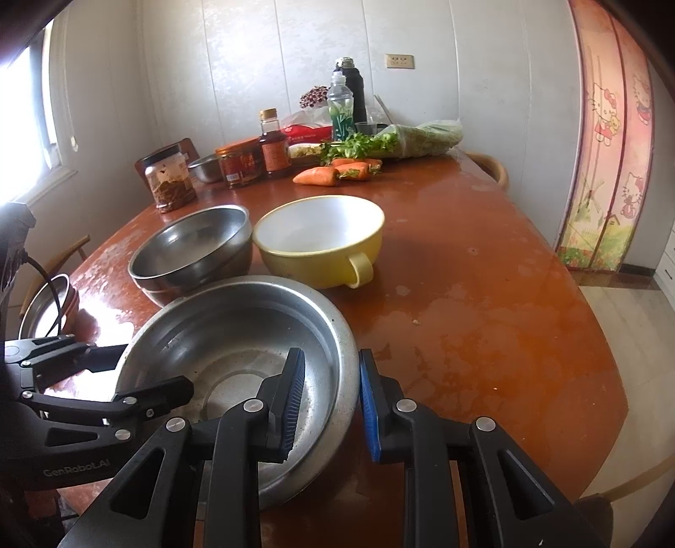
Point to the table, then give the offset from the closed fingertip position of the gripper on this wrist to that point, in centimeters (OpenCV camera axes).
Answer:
(484, 329), offset (11.0, -0.6, 3.6)

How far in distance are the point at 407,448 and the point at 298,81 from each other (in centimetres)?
132.4

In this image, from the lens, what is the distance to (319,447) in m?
0.085

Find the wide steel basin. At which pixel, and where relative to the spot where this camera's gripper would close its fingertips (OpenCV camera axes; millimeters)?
(236, 362), offset (-66, 14, 34)

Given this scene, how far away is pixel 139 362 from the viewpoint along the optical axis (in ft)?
0.417

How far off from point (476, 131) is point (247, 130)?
112.8cm

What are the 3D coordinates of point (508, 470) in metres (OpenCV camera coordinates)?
(0.050, 0.052, 0.047)

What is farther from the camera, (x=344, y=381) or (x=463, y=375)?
(x=463, y=375)

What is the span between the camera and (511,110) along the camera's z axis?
791 millimetres

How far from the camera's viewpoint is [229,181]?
48.6 centimetres

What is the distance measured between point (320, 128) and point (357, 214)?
0.553 m

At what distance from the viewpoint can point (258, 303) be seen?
0.168 m

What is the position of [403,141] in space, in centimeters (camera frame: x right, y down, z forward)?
(14.9, -31.0, 47.2)

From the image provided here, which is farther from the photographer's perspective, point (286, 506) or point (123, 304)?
point (123, 304)

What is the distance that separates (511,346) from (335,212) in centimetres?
20.1

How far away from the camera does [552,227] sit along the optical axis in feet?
3.678

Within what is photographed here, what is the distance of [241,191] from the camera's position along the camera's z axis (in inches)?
18.68

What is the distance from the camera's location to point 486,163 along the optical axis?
2.055ft

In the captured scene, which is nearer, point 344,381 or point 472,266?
point 344,381
